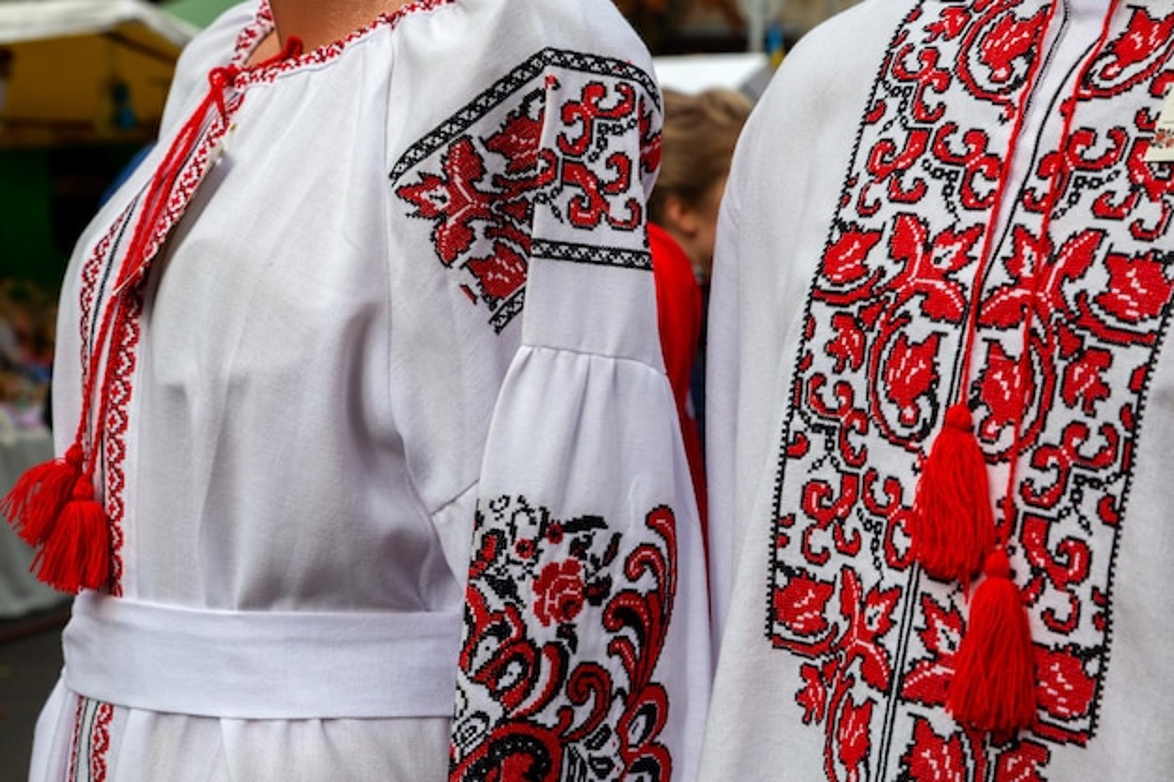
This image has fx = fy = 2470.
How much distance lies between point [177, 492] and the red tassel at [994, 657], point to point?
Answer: ~0.57 metres
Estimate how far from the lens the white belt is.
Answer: The white belt sits about 1.62 metres away.
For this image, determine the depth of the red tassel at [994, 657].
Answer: Around 1.42 metres.
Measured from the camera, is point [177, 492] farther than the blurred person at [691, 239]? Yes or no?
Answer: No
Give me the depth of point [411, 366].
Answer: Around 1.61 metres.
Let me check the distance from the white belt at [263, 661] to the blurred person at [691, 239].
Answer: The distance is about 1.45 metres.
